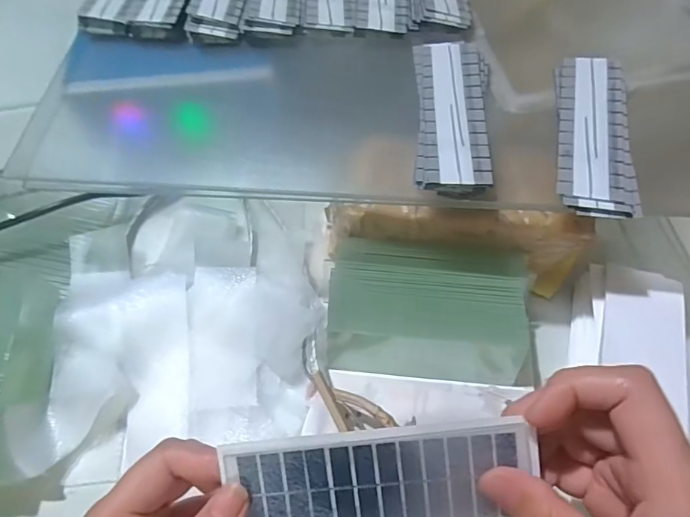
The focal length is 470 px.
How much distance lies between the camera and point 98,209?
0.384m

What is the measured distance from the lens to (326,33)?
1.171ft

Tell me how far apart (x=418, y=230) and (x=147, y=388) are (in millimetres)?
215

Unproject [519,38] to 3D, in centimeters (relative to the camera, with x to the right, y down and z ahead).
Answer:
(14.4, -18.2, 38.7)

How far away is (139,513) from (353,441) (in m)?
0.100

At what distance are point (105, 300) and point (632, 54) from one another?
43.8cm

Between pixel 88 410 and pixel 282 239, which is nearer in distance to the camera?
pixel 88 410

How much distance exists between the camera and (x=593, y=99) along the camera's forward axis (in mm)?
318

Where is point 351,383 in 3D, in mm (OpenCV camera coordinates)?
(5, 90, 336)

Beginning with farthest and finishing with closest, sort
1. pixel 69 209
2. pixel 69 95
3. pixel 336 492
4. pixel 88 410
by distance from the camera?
pixel 69 209 > pixel 69 95 > pixel 88 410 > pixel 336 492

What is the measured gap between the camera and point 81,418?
305mm

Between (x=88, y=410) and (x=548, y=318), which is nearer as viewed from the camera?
(x=88, y=410)

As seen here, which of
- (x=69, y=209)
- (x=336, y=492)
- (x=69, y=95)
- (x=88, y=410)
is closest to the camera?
(x=336, y=492)

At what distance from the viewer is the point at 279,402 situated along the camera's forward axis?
327 millimetres

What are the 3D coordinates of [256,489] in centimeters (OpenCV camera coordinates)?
(-4.0, 10.5, 21.3)

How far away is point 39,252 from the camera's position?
1.202 feet

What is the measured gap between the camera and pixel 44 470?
0.292 metres

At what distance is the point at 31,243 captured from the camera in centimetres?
36.8

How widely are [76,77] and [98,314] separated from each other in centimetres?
17.9

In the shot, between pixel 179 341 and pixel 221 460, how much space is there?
0.136 meters

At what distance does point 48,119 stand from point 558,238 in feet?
1.202

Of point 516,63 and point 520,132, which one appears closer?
point 520,132

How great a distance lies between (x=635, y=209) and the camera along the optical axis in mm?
282
